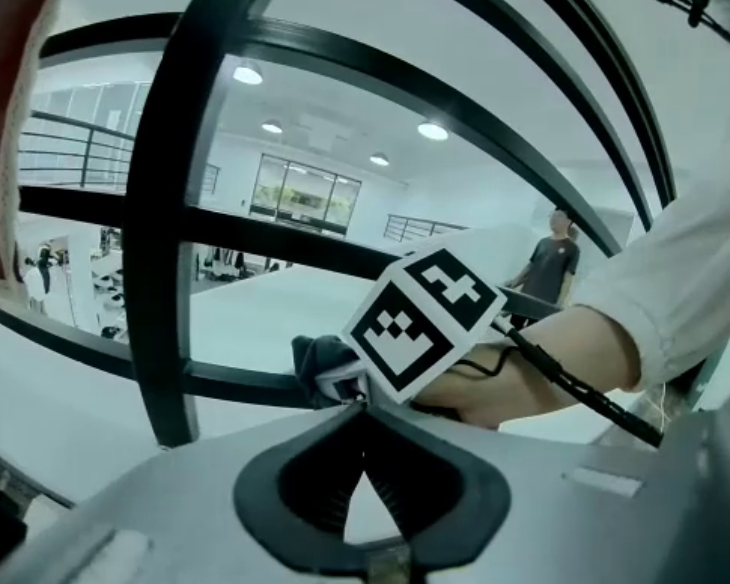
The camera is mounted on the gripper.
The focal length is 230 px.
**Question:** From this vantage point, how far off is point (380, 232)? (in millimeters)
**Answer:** Maybe 8168mm.

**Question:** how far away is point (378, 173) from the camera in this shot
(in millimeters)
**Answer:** 7123mm or so.

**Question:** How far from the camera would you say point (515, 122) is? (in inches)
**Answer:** 115.1in from the camera.

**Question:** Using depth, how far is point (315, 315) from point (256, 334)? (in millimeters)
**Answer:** About 534mm, straight-line.

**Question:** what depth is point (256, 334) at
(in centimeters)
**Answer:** Maybe 180.1cm.

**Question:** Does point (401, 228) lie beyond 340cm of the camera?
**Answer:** yes

